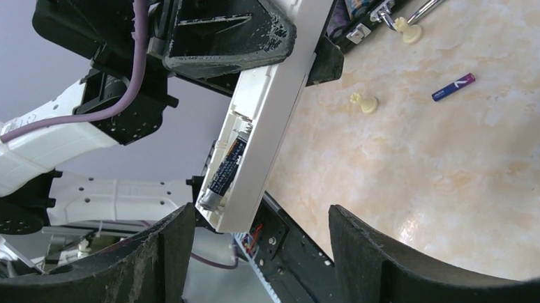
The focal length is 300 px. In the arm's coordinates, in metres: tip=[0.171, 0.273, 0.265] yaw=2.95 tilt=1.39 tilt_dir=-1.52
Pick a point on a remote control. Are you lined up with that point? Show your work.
Remote control: at (280, 77)
Spot straight below the gripper: (472, 252)
Offset right in the picture: about 0.032 m (measured parallel to the ground, though from here the point appears left of the landing spot)
Offset up in the picture: about 0.053 m
Picture right, in the arm's axes = (cos(yaw), sin(yaw)) = (cos(2.95), sin(2.95)) = (-0.982, 0.190)
Picture up, in the arm's axes = (-sin(yaw), cos(yaw)) = (-0.190, -0.982)
Move = offset right * picture right + offset up * picture up = 0.032 * (-0.982, 0.190) + 0.053 * (-0.190, -0.982) = (-0.041, -0.046) m
Target = tip + move = (0.171, 0.273) + (-0.041, -0.046) = (0.130, 0.227) m
Distance to move = sqrt((-0.041)^2 + (-0.046)^2) = 0.062 m
Lined up (within 0.02 m)? 0.062 >= 0.02, so no
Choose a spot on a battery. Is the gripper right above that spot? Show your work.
Battery: at (226, 171)
Spot straight below the gripper: (472, 252)
Offset right in the picture: about -0.005 m
Offset up in the picture: about 0.018 m
Picture right, in the arm's axes = (cos(yaw), sin(yaw)) = (cos(2.95), sin(2.95)) = (-0.982, 0.190)
Picture up, in the arm's axes = (-sin(yaw), cos(yaw)) = (-0.190, -0.982)
Move = offset right * picture right + offset up * picture up = -0.005 * (-0.982, 0.190) + 0.018 * (-0.190, -0.982) = (0.001, -0.019) m
Target = tip + move = (0.171, 0.273) + (0.001, -0.019) = (0.172, 0.254) m
Distance to move = sqrt(0.001^2 + (-0.019)^2) = 0.019 m
Lined up (within 0.02 m)? 0.019 < 0.02, so yes
